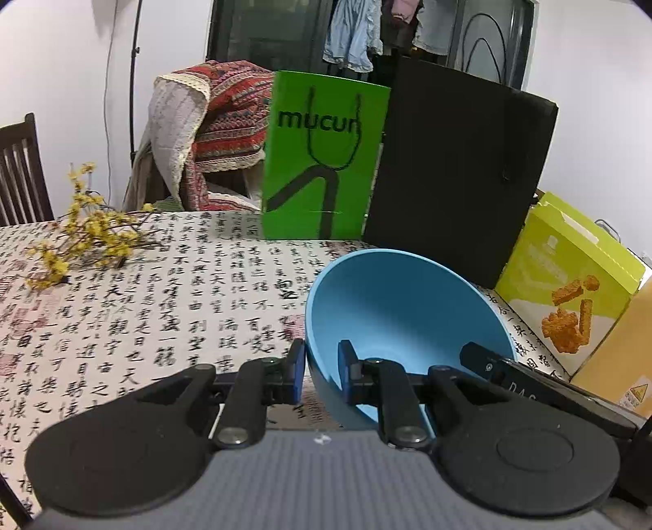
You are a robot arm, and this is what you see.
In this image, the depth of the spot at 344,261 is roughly 21.4 centimeters.
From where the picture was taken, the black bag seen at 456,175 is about 43.0 centimeters away.
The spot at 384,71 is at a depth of 255.8 centimeters.
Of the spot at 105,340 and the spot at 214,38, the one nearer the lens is the spot at 105,340.
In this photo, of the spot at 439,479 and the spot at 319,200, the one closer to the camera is the spot at 439,479.
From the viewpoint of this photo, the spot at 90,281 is 35.3 centimeters away.
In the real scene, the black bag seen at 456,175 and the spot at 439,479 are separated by 46.8 centimeters, point to point.
